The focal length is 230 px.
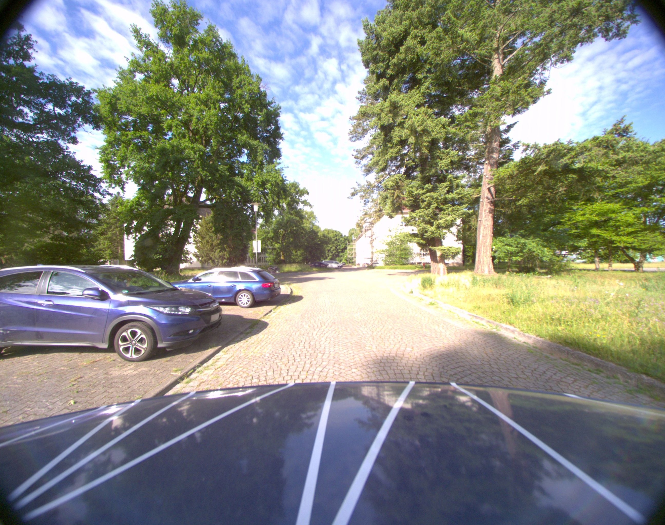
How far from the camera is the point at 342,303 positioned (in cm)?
964

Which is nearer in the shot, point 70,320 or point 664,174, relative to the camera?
point 70,320

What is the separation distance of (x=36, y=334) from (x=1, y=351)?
60 centimetres

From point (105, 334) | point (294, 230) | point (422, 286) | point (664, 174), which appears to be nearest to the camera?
point (105, 334)

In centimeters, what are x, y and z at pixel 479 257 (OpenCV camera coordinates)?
(961, -51, 1537)

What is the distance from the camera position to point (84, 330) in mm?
3672

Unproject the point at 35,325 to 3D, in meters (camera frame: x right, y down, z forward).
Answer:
(-4.69, 0.94, 3.67)

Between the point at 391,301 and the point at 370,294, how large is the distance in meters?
1.98

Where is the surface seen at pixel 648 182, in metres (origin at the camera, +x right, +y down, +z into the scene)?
(22.74, -5.99, 16.89)

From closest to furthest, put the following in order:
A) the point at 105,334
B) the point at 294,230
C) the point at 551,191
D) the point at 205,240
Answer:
the point at 105,334 → the point at 551,191 → the point at 205,240 → the point at 294,230

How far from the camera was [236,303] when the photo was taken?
8.49 m

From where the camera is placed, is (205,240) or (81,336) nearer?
(81,336)

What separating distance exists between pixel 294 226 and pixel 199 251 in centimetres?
2208

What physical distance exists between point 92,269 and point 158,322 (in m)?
28.1

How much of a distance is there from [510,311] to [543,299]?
2.12 m

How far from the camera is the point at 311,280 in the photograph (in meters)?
21.1

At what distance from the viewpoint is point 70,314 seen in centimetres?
370

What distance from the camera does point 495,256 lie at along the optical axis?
14865 mm

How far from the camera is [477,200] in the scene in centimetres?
1827

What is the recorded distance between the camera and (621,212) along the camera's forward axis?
1860cm

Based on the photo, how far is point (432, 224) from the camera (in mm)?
15618

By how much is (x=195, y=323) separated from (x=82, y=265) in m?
26.5
